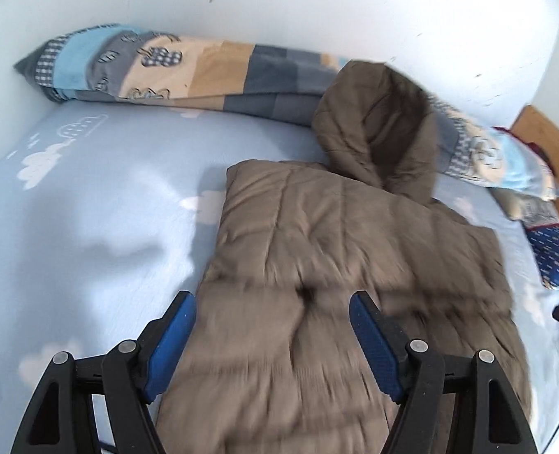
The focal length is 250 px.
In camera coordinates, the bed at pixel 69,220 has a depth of 26.6 cm.
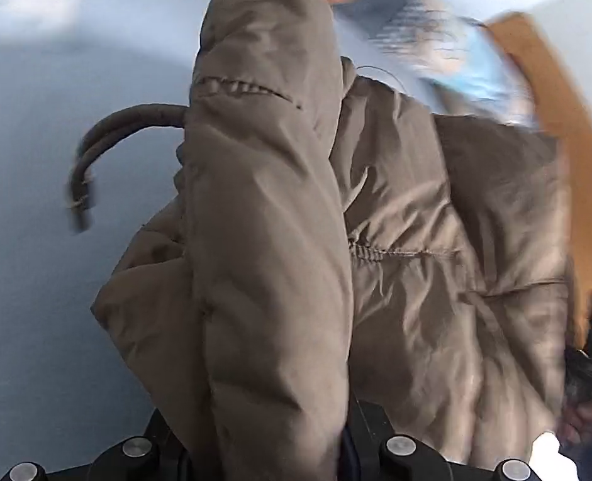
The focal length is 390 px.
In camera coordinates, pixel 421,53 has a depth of 68.7 cm.
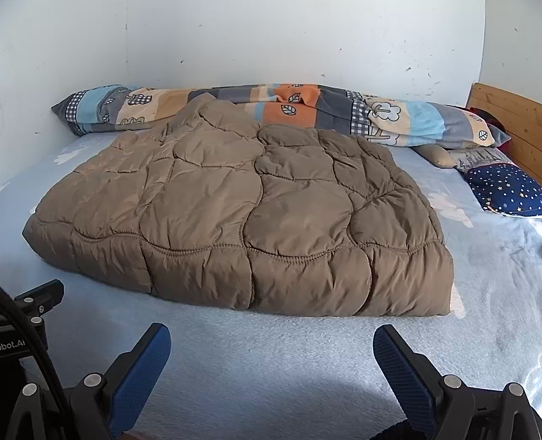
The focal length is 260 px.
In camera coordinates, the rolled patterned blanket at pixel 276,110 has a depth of 79.8 cm.
